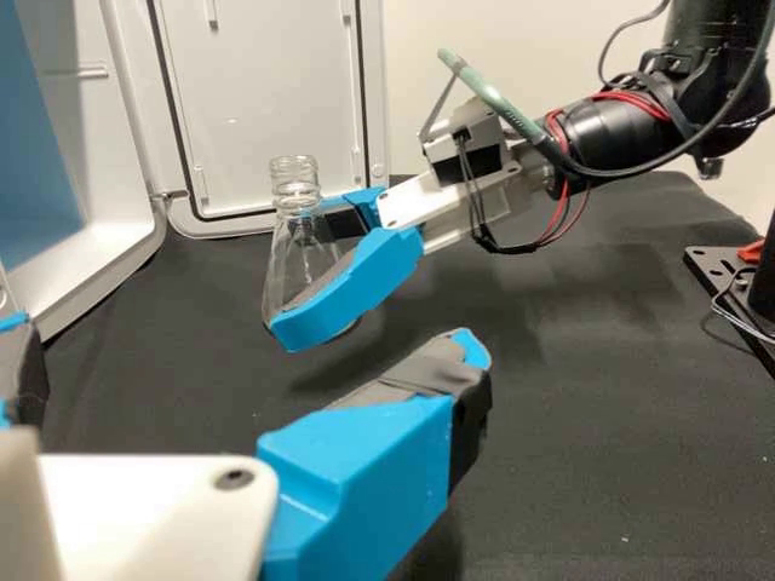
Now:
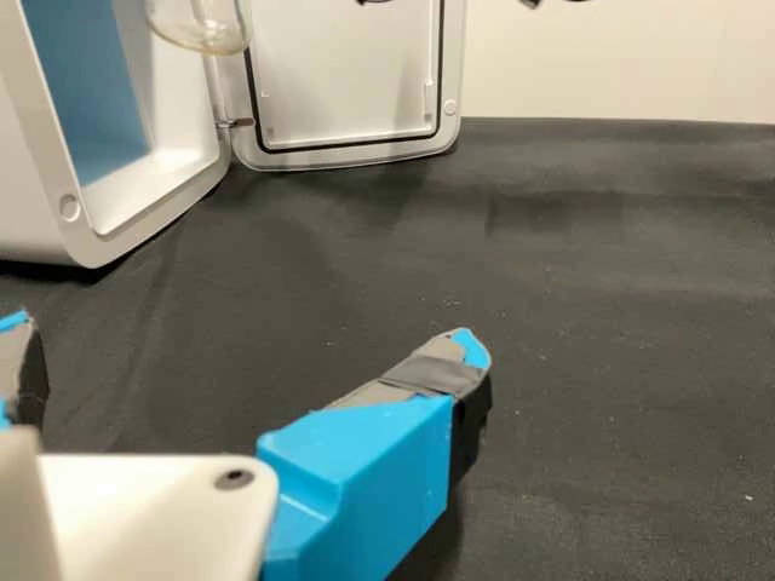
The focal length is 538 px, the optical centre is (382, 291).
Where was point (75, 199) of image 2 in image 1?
[1, 287]
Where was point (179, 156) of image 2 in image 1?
[115, 229]
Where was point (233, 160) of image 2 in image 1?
[168, 230]
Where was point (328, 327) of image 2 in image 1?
[256, 396]
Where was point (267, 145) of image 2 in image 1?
[202, 214]
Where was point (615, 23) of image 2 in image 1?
[524, 87]
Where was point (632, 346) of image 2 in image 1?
[536, 394]
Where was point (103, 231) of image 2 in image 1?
[32, 314]
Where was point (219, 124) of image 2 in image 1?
[153, 197]
